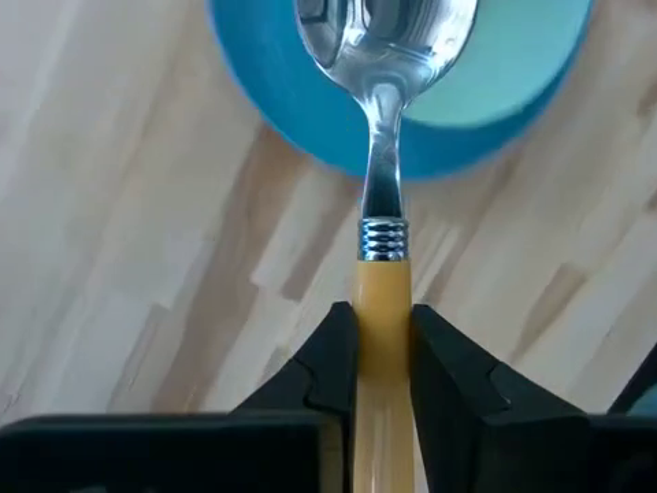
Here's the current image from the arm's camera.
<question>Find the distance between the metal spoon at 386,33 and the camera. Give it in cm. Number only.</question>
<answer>10.6</answer>
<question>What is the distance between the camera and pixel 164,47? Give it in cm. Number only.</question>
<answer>30.5</answer>
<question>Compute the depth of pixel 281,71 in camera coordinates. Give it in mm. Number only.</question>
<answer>305</answer>
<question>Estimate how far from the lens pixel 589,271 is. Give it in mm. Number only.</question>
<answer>376</answer>
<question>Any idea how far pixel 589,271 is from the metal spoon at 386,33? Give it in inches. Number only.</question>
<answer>13.9</answer>
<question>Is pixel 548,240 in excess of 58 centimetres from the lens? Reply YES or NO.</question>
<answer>NO</answer>
